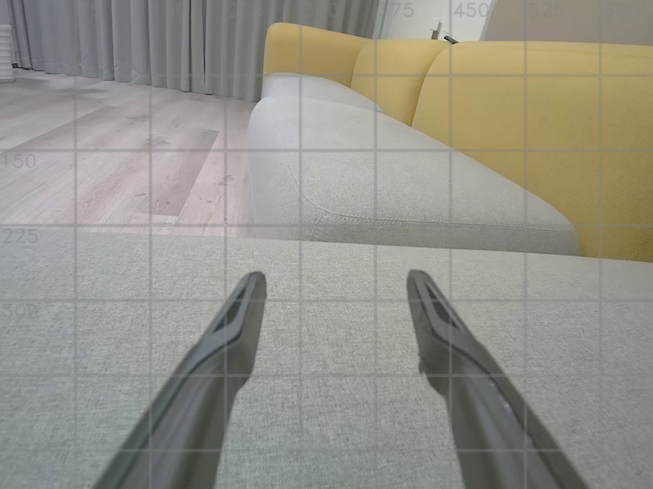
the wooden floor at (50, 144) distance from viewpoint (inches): 57.6
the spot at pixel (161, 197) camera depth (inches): 47.1
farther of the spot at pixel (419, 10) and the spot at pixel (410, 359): spot at pixel (419, 10)
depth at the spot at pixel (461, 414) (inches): 2.7
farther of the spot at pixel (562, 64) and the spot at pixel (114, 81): spot at pixel (114, 81)
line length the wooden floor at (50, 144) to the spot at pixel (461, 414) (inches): 73.8
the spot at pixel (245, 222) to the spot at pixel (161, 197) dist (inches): 12.4
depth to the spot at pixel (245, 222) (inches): 44.7
